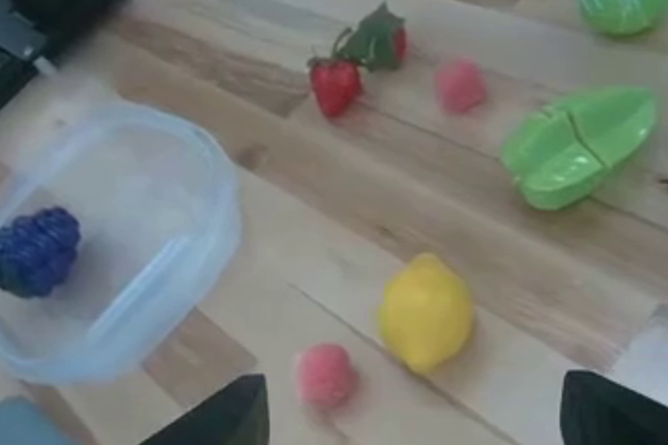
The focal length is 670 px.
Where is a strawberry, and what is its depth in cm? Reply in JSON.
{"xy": [336, 76], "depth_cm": 40.7}
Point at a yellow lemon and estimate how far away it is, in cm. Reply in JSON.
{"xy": [425, 309], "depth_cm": 28.9}
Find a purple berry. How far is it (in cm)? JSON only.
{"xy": [31, 250], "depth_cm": 40.0}
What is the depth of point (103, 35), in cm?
58.5
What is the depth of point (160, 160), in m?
0.440
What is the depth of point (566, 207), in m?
0.332
